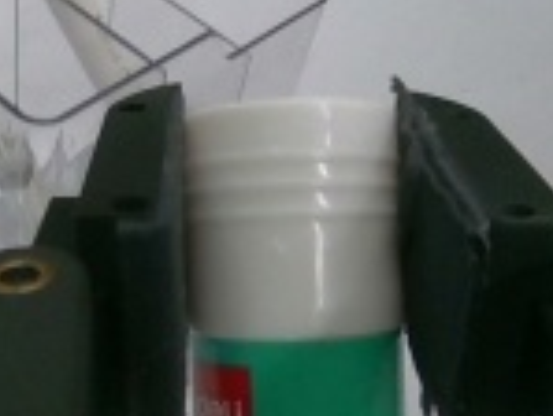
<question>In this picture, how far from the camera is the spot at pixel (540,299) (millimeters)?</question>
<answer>83</answer>
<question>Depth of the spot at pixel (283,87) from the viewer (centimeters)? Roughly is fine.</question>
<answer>28</answer>
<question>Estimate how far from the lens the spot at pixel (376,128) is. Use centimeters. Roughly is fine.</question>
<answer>10</answer>
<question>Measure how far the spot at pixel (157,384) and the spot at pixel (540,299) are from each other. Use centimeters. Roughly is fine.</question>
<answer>4</answer>
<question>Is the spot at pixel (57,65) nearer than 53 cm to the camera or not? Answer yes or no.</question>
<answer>yes</answer>
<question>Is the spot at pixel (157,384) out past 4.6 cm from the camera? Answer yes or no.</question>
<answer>yes</answer>
